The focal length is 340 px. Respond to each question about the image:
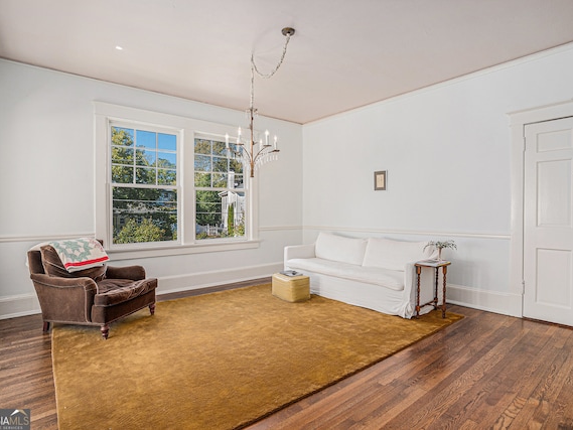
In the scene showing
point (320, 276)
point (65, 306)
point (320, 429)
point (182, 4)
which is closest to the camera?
point (320, 429)

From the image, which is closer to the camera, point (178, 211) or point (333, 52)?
point (333, 52)

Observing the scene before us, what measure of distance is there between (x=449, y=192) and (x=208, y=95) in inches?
141

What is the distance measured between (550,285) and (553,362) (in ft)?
3.89

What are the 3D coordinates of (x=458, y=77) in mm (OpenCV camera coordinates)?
(2138, -1712, 4148)

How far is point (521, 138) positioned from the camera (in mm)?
3672

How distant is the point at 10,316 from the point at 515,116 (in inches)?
237

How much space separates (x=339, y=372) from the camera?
2462 mm

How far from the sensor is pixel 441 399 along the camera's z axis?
2131mm

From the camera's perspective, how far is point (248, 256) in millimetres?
5728

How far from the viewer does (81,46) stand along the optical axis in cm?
341

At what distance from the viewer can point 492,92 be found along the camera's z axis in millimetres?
3902

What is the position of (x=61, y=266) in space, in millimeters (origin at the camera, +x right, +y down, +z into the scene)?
(-2265, 518, 3402)

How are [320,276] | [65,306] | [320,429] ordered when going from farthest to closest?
1. [320,276]
2. [65,306]
3. [320,429]

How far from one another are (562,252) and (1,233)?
19.6 ft

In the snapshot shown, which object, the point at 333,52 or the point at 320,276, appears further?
the point at 320,276

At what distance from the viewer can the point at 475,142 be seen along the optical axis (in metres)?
4.06

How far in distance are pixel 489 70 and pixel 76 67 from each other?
4818 millimetres

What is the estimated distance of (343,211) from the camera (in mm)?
5731

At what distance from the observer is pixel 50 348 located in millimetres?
2935

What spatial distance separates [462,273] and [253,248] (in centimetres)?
321

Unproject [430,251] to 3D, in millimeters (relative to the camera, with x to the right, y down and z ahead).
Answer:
(1766, 445, 4100)
